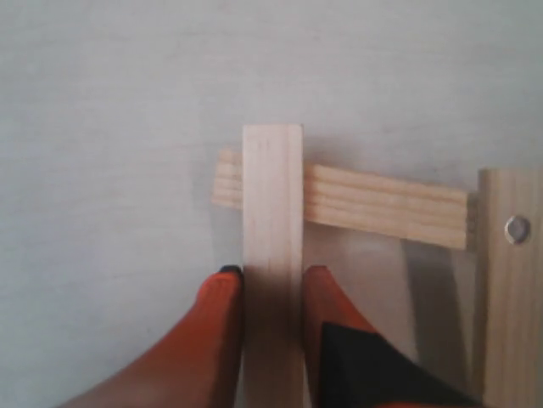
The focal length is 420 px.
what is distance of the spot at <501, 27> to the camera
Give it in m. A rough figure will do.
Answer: 0.18
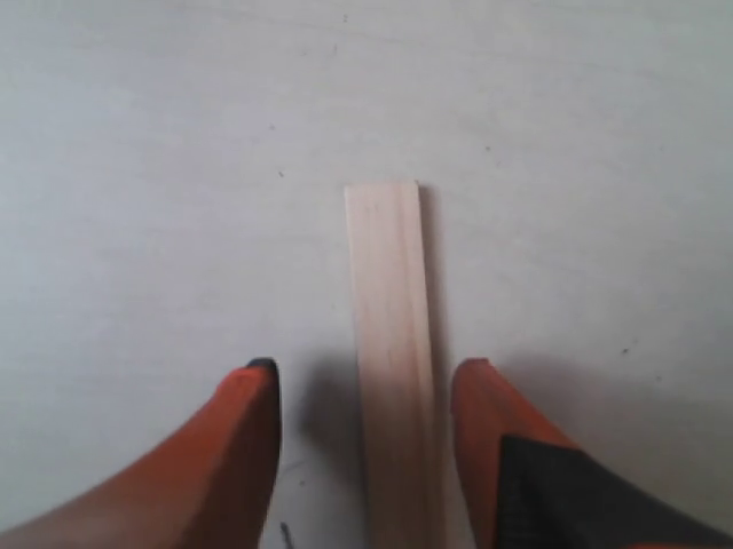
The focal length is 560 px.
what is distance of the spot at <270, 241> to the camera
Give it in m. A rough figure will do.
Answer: 0.14
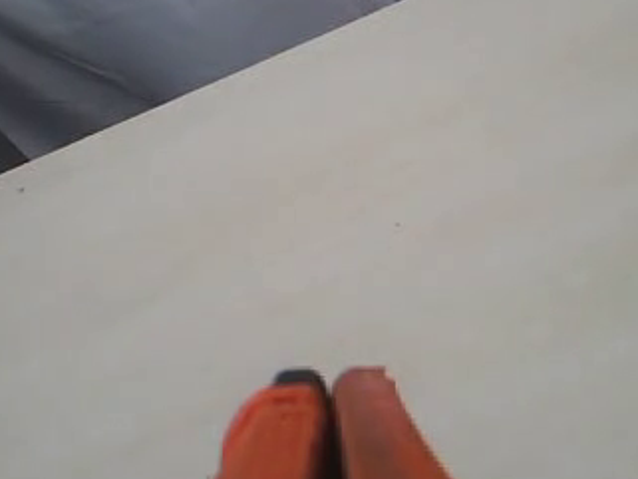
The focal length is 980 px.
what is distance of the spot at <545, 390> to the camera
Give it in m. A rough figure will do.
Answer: 0.35
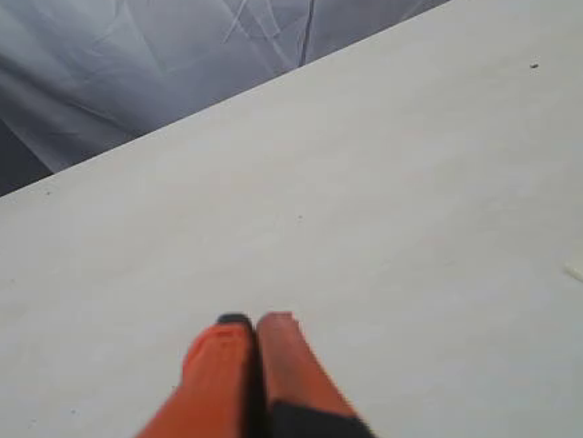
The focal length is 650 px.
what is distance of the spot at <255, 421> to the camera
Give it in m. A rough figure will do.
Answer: 0.10
